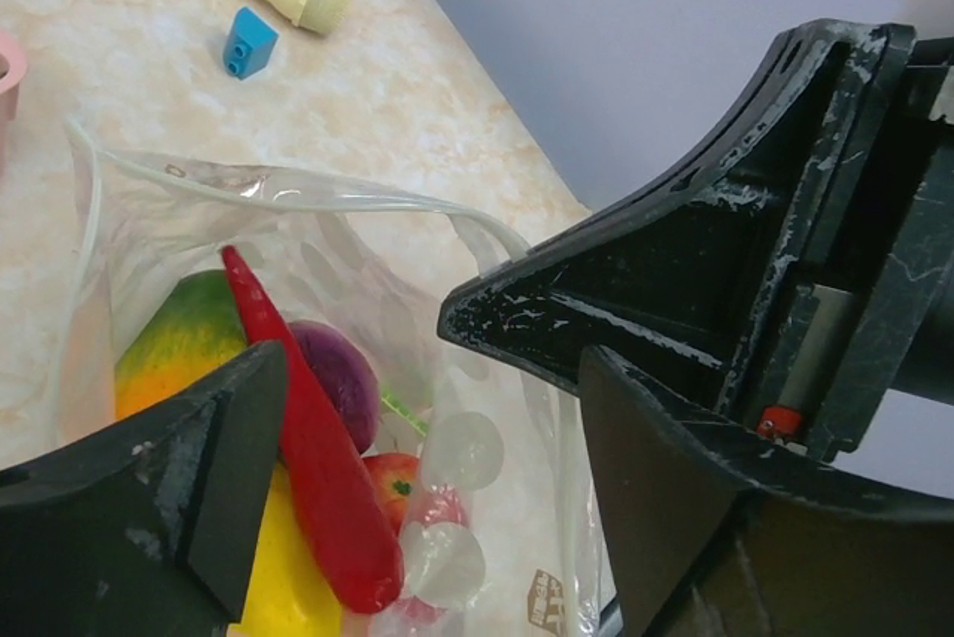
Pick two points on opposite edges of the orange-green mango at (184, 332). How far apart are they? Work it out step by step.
Actual span ≈ 5.8 cm
Edges: (115, 377), (233, 301)
Span in pixels = √((233 - 115)² + (377 - 301)²) = 140 px
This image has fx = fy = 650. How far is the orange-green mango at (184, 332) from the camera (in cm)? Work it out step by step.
Distance = focal length · actual span / span in pixels = 650 · 5.8 / 140 = 26.9 cm
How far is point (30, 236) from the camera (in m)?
0.335
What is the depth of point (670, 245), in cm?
15.6
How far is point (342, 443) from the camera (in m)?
0.239
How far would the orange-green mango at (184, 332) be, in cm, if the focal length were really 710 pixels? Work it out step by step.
Distance = focal length · actual span / span in pixels = 710 · 5.8 / 140 = 29.4 cm
